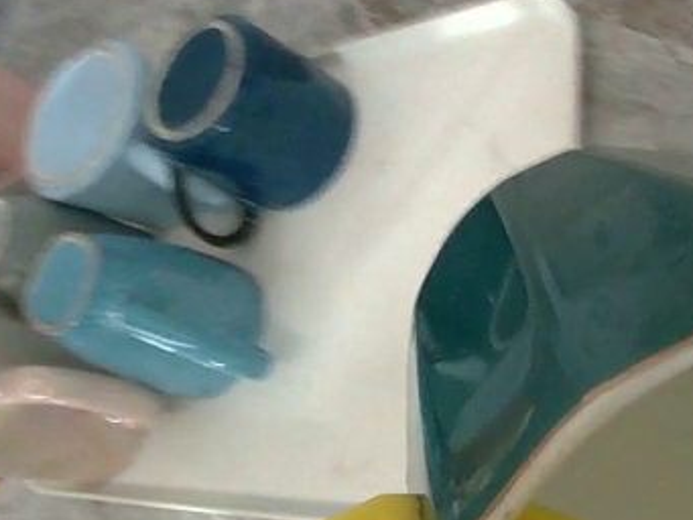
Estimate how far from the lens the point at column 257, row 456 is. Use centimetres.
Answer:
~43.3 centimetres
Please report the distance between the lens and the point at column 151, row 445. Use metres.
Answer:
~0.486 metres
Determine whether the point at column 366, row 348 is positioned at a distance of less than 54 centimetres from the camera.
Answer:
Yep
